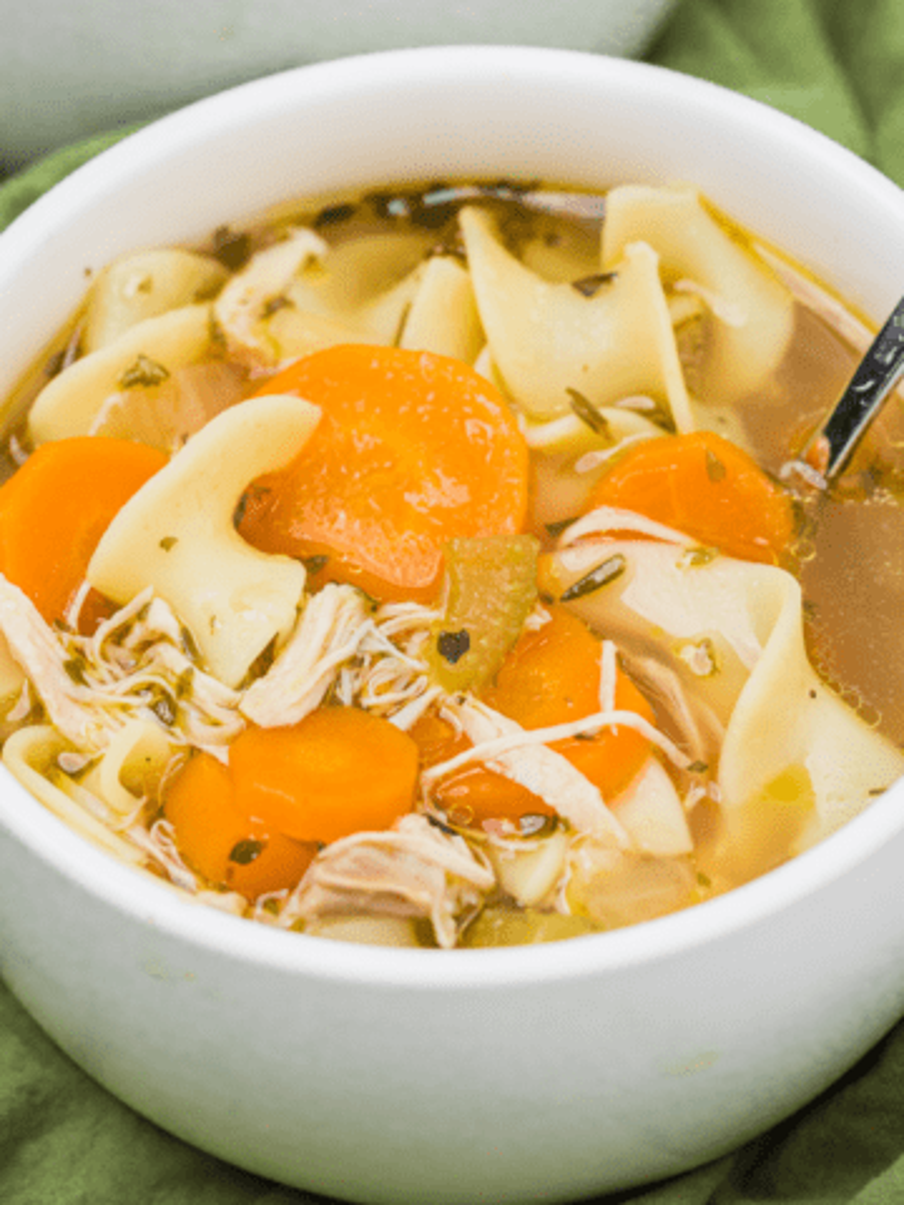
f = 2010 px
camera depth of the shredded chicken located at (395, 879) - 21.5 centimetres
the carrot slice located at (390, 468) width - 3.5 centimetres
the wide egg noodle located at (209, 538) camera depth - 23.9 centimetres
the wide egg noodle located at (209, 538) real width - 2.3 centimetres
